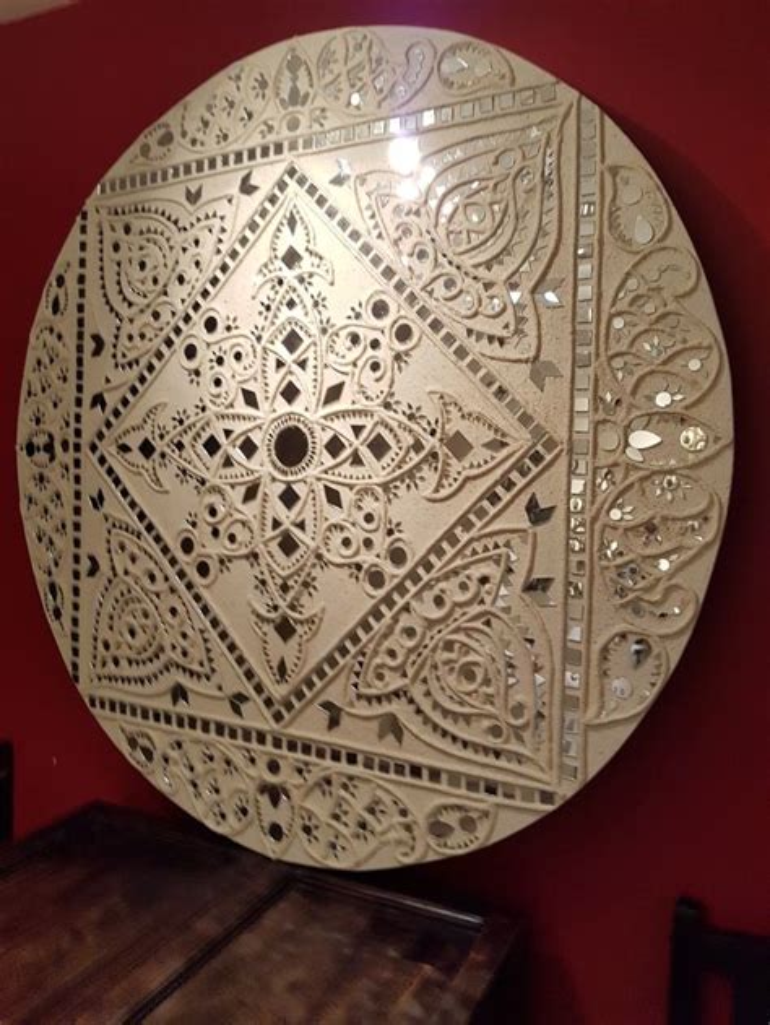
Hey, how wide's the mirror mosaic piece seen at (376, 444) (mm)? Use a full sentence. The mirror mosaic piece seen at (376, 444) measures 1190 mm across.
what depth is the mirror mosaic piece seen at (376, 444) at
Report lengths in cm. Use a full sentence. In camera coordinates, the mirror mosaic piece seen at (376, 444) has a depth of 151.9 cm.
